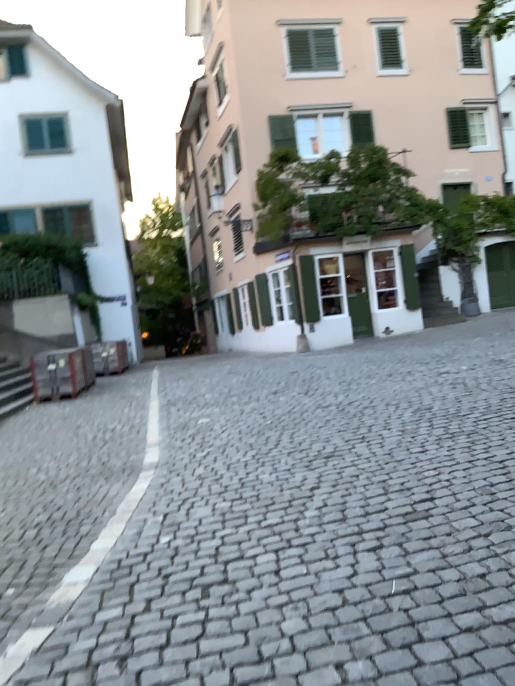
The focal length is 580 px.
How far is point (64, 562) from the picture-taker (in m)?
3.46

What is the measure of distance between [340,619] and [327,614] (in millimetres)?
74

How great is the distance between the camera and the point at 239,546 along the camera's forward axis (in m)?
3.32

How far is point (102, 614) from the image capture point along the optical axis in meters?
2.77

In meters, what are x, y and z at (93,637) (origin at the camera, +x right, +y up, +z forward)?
(-0.72, -1.34, 2.55)

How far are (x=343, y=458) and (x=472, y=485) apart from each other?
1.17 m

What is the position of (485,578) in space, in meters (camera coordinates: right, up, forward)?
(1.05, -1.11, 2.63)

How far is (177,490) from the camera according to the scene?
14.8 feet

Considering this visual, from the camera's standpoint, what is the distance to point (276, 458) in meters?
4.95

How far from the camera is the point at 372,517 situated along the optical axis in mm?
3473

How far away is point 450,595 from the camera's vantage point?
99.5 inches

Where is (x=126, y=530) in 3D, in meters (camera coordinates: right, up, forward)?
(-0.87, -1.30, 3.84)

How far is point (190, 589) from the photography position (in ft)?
9.50

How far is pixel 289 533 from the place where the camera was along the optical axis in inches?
134
